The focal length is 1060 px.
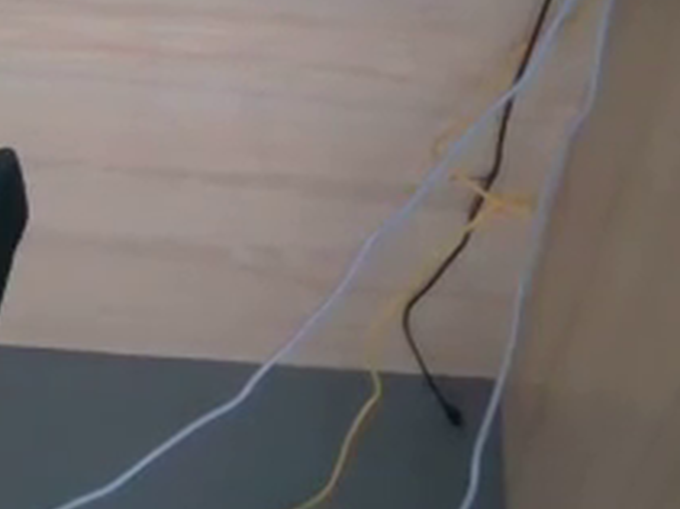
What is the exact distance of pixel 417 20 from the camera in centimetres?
98.2

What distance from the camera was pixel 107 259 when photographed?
1.266 metres

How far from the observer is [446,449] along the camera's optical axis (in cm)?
131.4

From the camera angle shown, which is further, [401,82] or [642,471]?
[401,82]

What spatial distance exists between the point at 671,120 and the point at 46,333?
2.917ft

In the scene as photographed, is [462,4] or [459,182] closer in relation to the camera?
[462,4]

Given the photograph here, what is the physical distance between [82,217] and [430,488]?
20.12 inches

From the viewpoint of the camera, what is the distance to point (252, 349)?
1376 millimetres

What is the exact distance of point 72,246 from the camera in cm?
125.5

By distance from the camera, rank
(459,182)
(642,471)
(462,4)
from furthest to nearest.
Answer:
(459,182), (462,4), (642,471)

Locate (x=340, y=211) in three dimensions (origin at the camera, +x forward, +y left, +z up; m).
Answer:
(1.176, -0.001, 0.048)

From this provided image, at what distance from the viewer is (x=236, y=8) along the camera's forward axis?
3.243 ft

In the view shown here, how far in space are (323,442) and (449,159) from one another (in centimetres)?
41.3

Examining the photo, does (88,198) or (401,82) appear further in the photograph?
(88,198)

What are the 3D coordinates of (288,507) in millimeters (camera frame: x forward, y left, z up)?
(1267, 58, -292)

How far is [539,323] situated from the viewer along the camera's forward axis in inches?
45.43

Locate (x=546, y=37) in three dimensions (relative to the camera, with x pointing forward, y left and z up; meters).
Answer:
(0.966, -0.187, 0.197)

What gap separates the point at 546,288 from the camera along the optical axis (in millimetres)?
1129

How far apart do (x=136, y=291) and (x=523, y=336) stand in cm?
46.2

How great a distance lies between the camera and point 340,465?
1.299 metres

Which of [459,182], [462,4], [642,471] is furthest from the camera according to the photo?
[459,182]

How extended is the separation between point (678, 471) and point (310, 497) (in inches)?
24.71

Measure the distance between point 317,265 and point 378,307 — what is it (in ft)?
0.318
